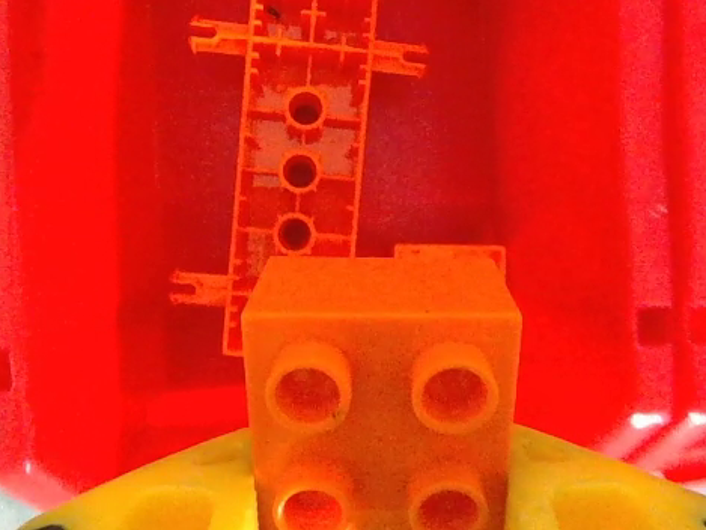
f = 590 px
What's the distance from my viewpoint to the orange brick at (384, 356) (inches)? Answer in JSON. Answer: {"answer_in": 2.7}
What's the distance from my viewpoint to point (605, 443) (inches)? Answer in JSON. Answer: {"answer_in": 4.5}
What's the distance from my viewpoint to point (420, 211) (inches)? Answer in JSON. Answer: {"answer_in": 6.8}
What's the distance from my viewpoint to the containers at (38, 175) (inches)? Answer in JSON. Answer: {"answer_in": 4.1}
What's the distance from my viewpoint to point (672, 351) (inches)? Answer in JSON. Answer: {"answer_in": 4.0}
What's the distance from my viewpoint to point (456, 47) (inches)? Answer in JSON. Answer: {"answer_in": 6.5}
